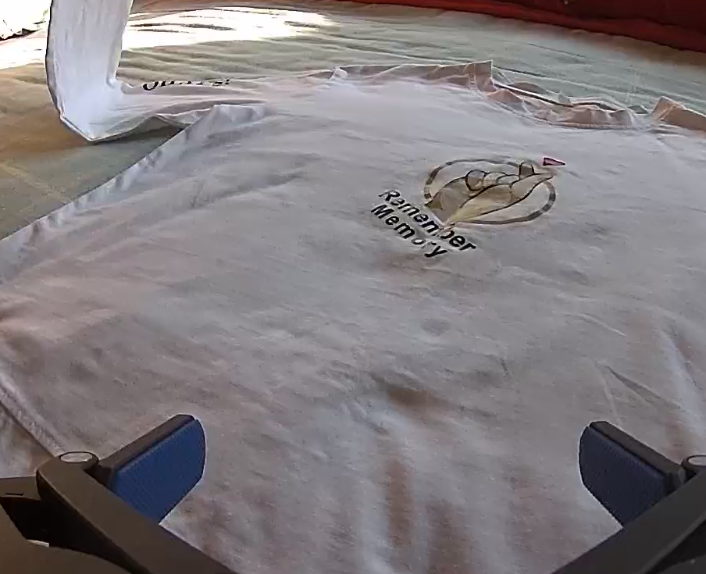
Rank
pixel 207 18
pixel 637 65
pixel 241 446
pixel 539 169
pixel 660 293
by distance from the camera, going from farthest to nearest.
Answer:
pixel 207 18
pixel 637 65
pixel 539 169
pixel 660 293
pixel 241 446

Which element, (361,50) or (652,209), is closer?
(652,209)

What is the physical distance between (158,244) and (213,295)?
0.064m

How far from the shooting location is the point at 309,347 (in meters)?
0.248

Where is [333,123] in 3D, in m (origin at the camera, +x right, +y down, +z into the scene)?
(-0.016, -0.123, 0.429)

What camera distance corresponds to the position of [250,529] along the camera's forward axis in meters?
0.183

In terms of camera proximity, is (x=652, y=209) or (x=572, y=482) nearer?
(x=572, y=482)

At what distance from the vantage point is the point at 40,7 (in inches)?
40.41

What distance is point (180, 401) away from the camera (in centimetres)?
22.7

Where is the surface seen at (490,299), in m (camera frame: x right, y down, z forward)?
(0.063, 0.006, 0.264)

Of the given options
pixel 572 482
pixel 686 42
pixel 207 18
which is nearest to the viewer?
pixel 572 482

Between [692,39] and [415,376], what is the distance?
2.329 feet

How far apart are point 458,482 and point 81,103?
429mm

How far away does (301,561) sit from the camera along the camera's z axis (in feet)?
0.570

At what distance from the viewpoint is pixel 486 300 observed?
10.39 inches

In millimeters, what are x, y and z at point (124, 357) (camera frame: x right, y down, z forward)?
(-103, 31, 247)

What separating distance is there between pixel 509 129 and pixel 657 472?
36.6cm

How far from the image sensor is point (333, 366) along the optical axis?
9.34 inches

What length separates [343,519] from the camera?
0.605 ft

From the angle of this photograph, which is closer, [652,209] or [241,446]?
[241,446]

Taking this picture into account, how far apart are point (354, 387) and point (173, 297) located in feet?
0.351

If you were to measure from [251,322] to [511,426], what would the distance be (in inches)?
4.86

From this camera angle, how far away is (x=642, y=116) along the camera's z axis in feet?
1.422
